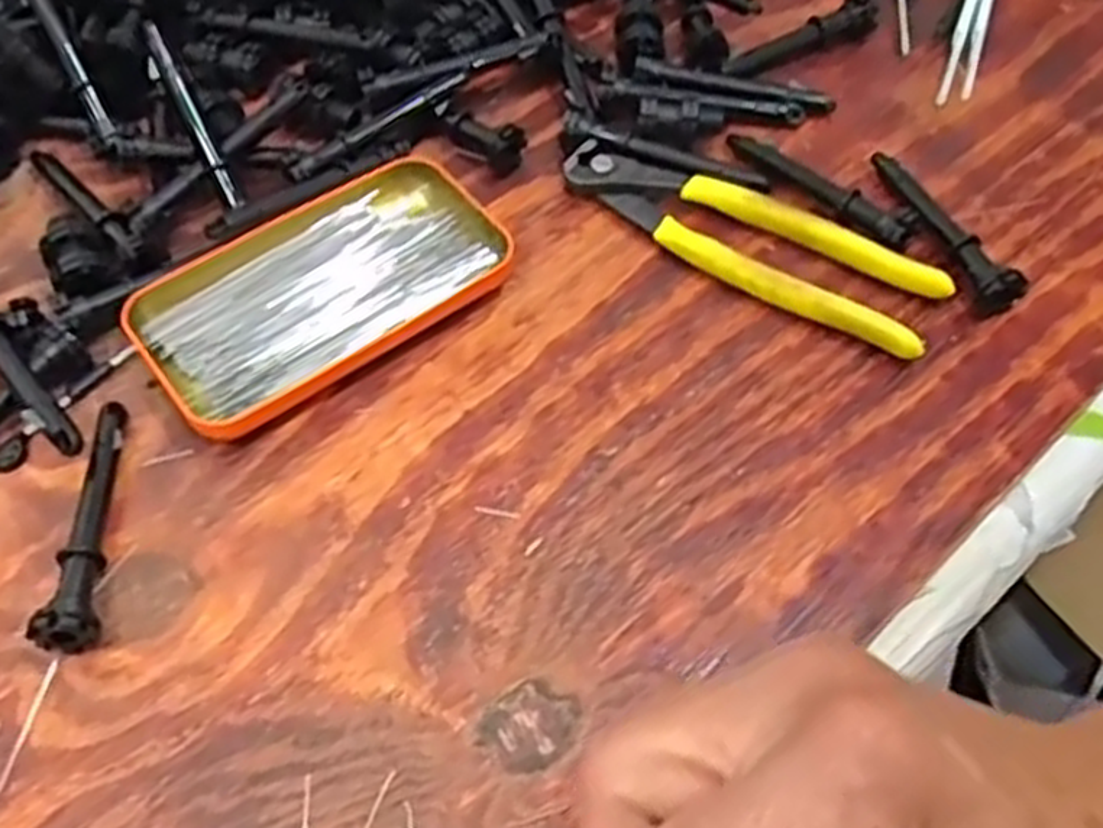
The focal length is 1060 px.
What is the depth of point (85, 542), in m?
0.35
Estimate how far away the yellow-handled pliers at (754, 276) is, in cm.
43.9
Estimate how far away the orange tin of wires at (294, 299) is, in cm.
41.7
